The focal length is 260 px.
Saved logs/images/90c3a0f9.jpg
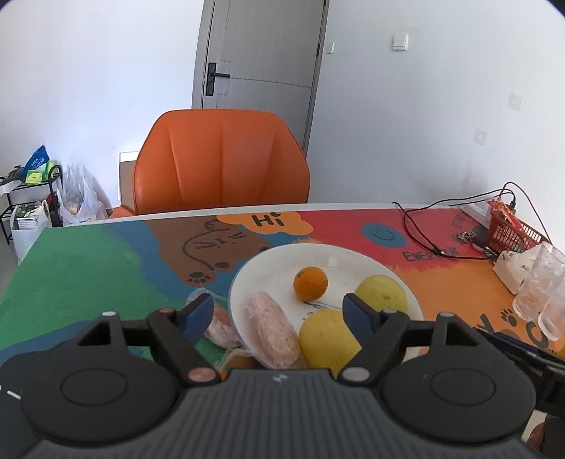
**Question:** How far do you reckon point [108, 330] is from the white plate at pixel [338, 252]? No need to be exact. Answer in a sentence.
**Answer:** That's roughly 294 mm.

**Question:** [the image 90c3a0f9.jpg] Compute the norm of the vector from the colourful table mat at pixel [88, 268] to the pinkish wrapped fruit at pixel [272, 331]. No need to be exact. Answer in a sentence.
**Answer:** I'd say 274 mm.

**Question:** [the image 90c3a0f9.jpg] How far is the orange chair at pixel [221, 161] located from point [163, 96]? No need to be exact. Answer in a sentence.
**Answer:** It's about 1174 mm.

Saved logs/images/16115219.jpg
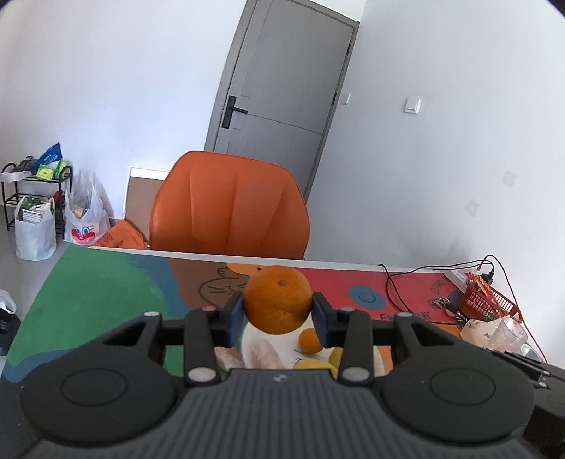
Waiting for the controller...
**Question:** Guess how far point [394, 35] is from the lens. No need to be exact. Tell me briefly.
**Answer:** Roughly 1188 mm from the viewpoint.

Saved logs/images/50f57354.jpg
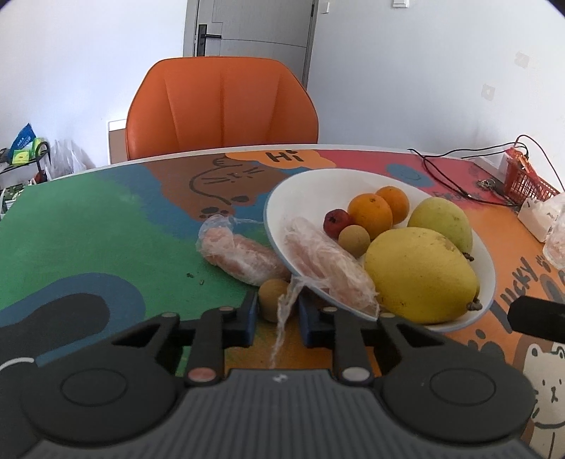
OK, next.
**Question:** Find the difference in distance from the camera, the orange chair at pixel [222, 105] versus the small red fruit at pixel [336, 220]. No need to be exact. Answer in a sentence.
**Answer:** The gap is 385 mm.

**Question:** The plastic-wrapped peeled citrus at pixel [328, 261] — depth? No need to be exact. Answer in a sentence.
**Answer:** It's about 149 mm away.

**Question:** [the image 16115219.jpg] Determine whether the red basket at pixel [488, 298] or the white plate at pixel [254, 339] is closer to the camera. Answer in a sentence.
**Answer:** The white plate is nearer the lens.

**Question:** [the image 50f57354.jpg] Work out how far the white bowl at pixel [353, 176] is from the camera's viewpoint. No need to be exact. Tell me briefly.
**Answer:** Roughly 268 mm from the viewpoint.

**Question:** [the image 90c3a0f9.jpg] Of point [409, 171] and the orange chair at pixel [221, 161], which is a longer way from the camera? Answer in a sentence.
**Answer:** The farther one is point [409, 171].

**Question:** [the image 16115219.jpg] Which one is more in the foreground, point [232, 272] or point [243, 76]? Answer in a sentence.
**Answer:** Point [232, 272] is the nearer one.

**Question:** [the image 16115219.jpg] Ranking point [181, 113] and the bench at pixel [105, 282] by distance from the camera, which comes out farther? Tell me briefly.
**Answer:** Point [181, 113].

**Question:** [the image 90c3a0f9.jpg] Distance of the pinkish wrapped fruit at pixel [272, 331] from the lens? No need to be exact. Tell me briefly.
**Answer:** About 203 mm from the camera.

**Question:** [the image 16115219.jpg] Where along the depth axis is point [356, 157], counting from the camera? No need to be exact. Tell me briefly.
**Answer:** Depth: 1566 mm.

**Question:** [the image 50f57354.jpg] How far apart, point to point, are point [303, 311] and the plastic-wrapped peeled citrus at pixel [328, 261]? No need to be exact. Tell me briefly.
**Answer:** Estimated: 41 mm.

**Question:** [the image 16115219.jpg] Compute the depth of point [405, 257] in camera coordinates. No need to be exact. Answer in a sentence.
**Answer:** The depth is 1130 mm.

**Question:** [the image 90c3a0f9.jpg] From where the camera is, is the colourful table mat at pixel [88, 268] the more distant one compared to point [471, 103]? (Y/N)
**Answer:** N

